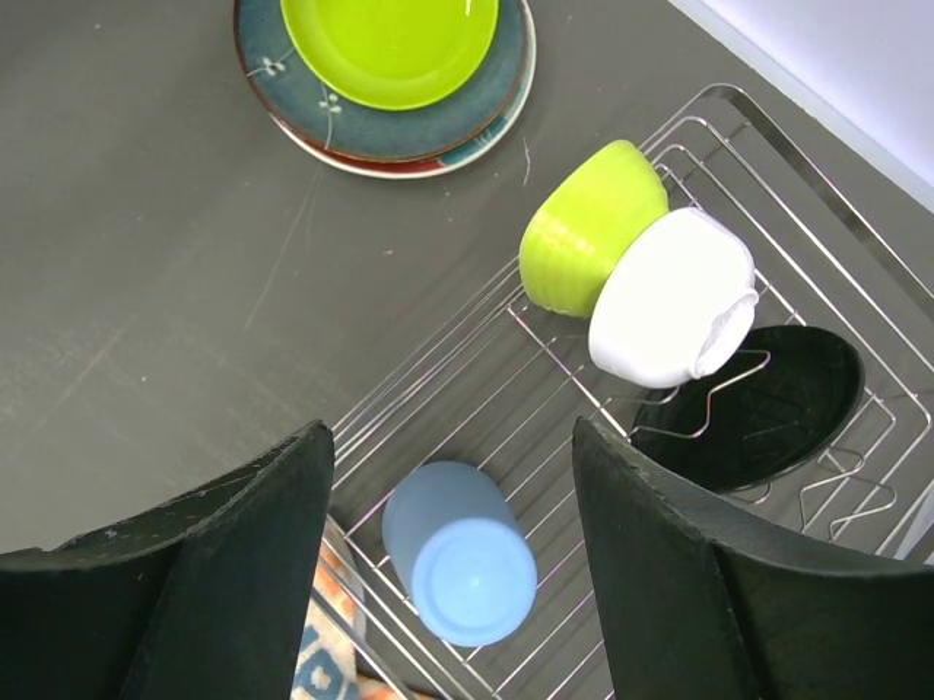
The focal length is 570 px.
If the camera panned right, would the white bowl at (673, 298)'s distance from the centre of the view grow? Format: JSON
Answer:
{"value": "no"}
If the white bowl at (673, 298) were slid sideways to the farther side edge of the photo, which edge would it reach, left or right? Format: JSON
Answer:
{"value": "left"}
